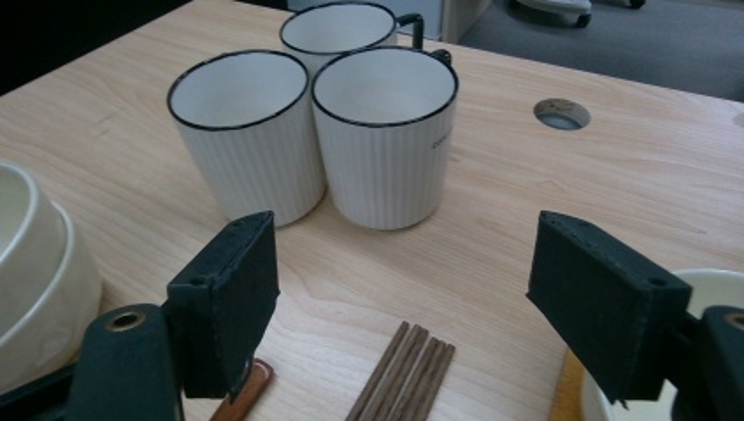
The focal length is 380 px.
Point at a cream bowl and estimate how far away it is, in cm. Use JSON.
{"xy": [32, 225], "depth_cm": 17.4}
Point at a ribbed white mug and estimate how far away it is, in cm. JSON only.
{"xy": [386, 86], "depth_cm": 26.2}
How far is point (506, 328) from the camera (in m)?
0.222
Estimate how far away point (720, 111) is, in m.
0.341
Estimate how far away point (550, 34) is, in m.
1.619
